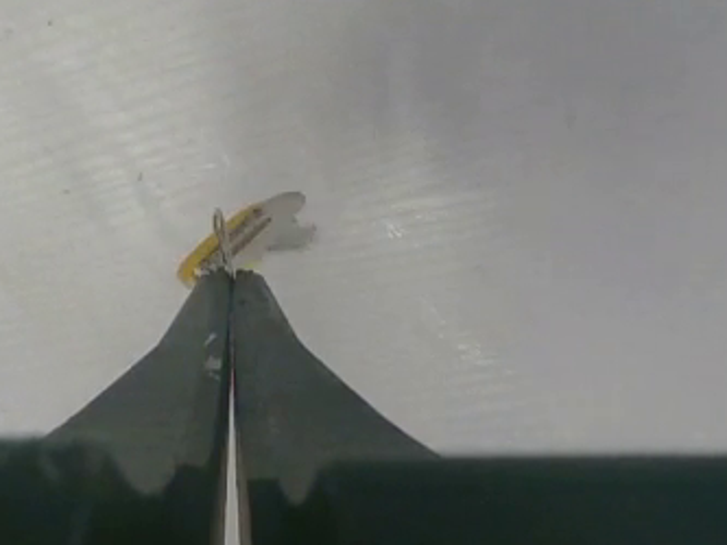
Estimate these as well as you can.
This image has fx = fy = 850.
From the camera's point of view, is the spot at pixel (284,439) more than 20 centimetres away?
no
Can you tell how far the spot at pixel (121,271) is from the camera in cm? Number only.
25.7
Length of the straight line joining the spot at pixel (64,166) and the spot at pixel (269,415) in cm? Number only.
18.1
